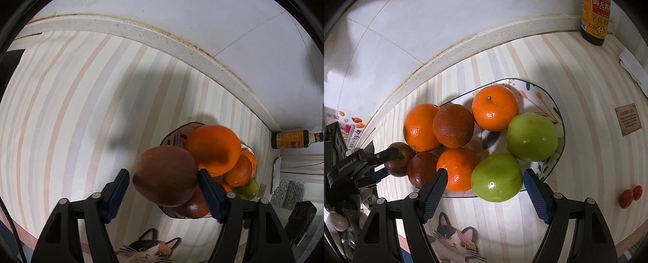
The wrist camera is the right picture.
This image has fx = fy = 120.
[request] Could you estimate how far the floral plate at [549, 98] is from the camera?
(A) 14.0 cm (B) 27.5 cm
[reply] A
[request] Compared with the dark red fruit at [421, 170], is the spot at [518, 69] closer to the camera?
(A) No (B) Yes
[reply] A
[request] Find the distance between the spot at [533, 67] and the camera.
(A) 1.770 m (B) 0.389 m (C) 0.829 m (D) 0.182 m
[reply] D
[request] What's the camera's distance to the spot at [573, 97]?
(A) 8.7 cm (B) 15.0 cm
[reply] B
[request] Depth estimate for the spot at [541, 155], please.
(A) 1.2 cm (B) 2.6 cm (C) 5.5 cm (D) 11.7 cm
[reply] D
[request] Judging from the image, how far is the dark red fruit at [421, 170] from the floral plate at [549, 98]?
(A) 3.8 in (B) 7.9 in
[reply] B
